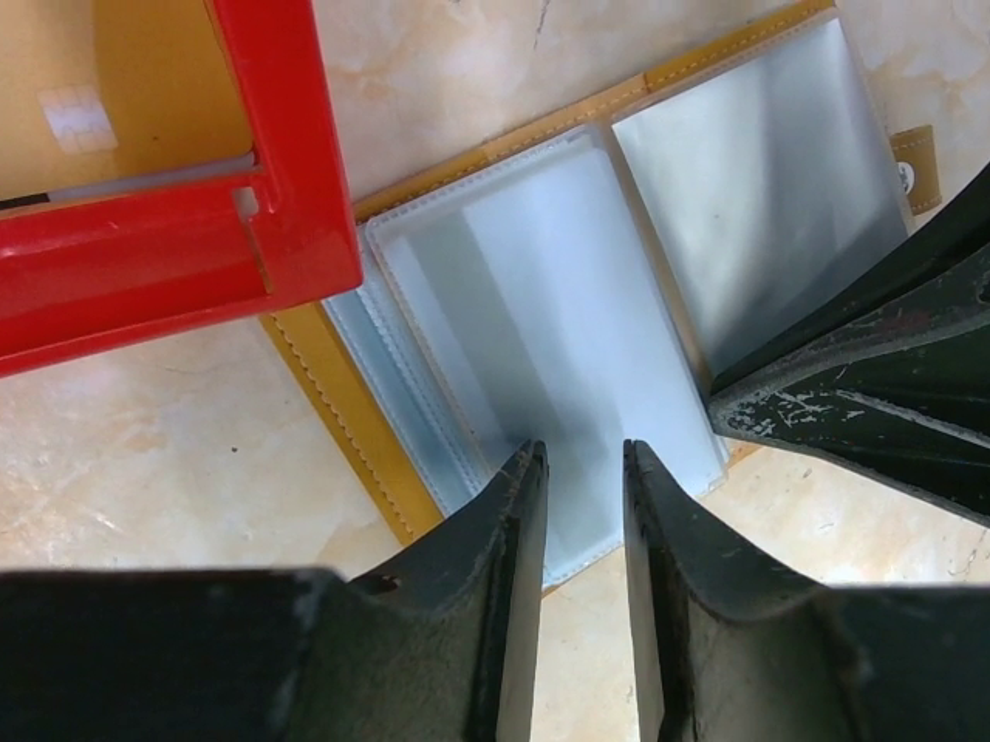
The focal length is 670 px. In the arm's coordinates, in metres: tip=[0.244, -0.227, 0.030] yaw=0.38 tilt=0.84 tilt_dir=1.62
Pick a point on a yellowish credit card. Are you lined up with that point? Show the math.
Yellowish credit card: pixel (78, 93)
Where the gripper would land, going straight down: (569, 449)
Error right in the image ~ -0.093 m
Error up in the image ~ 0.070 m
Image right, in the arm's axes = (cos(yaw), sin(yaw)) = (cos(0.38), sin(0.38)) = (0.929, 0.371)
Image up, in the arm's axes = (-sin(yaw), cos(yaw)) = (-0.371, 0.929)
Move = error right * image right + error up * image up = -0.093 * (0.929, 0.371) + 0.070 * (-0.371, 0.929) = (-0.112, 0.031) m
Target = tip + move = (0.244, -0.227) + (-0.112, 0.031) = (0.132, -0.196) m
Length of the move = sqrt((-0.112)**2 + 0.031**2) = 0.116 m
Lined up (within 0.02 m)? 0.116 >= 0.02, so no
